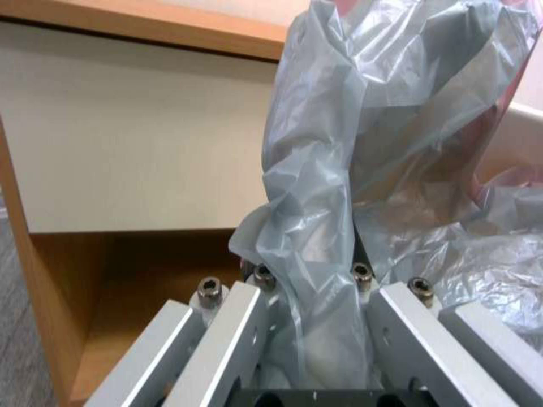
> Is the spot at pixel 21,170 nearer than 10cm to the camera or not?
no
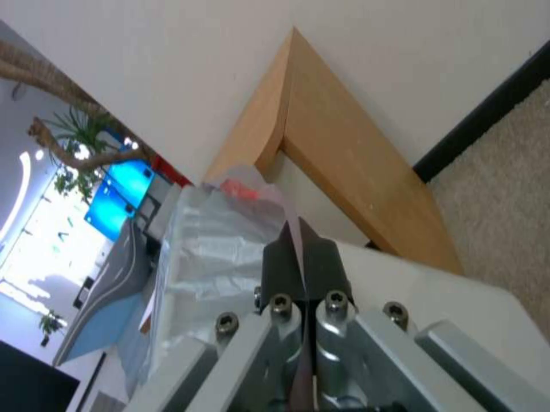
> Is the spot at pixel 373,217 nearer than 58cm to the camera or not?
yes
